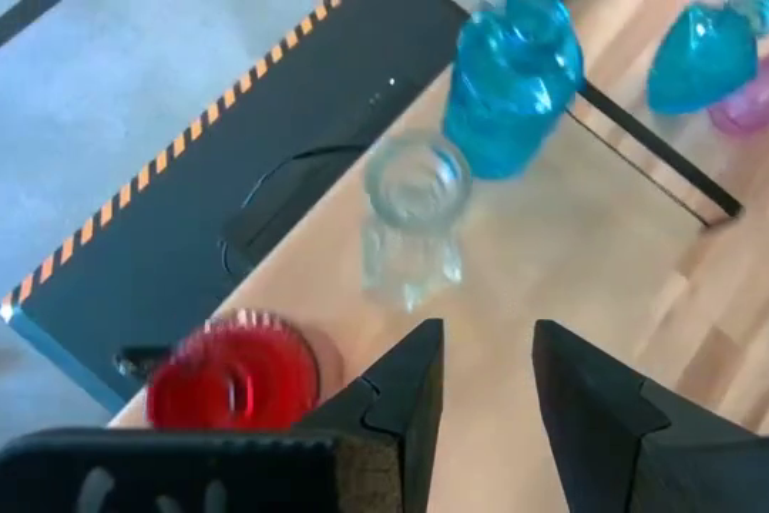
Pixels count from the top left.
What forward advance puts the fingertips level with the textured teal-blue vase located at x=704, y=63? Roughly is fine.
Something like 13 in.
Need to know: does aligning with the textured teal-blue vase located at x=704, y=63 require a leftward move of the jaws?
no
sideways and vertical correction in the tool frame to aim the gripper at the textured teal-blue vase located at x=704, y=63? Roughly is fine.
It's 8 in to the right and 3 in up in the gripper's frame.
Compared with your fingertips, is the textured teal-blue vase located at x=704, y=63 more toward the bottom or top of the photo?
The textured teal-blue vase located at x=704, y=63 is closer to the top edge than the fingertips.
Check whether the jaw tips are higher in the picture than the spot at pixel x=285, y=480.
Yes.
